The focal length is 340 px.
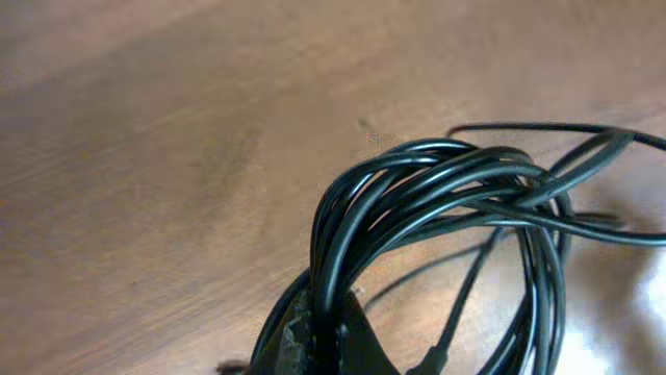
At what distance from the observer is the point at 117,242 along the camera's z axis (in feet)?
1.018

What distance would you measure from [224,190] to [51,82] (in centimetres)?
19.9

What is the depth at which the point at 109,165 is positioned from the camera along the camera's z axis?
12.40 inches

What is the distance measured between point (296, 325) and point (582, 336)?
34.2 cm

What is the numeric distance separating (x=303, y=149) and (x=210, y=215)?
0.104 meters

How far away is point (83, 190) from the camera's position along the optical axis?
314 millimetres

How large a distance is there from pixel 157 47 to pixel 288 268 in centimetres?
24.4

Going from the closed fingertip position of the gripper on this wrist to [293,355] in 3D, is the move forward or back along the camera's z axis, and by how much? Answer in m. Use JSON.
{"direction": "back", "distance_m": 0.035}

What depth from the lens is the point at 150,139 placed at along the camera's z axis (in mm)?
316

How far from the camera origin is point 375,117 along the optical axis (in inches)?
12.38

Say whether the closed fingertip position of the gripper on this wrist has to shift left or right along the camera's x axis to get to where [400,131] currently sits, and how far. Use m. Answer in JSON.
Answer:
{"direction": "right", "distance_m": 0.062}

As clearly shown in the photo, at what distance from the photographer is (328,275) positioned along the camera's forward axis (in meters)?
0.086

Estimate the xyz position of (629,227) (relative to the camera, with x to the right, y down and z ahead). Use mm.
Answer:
(270, 36, 306)

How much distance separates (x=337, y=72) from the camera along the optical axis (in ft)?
1.042

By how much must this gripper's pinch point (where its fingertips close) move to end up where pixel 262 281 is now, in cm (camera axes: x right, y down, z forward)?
(-6.4, 5.1, 21.1)

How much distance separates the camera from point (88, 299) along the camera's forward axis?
0.307 m

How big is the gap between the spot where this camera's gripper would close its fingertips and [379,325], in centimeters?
23.0

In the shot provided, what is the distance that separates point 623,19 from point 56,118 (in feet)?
1.796

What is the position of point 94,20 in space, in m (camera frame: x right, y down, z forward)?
(-0.233, -0.163, 0.324)

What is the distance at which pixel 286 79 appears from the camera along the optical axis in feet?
1.043

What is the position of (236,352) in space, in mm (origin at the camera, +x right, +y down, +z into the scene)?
(-88, 148, 303)

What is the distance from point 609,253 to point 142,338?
432mm
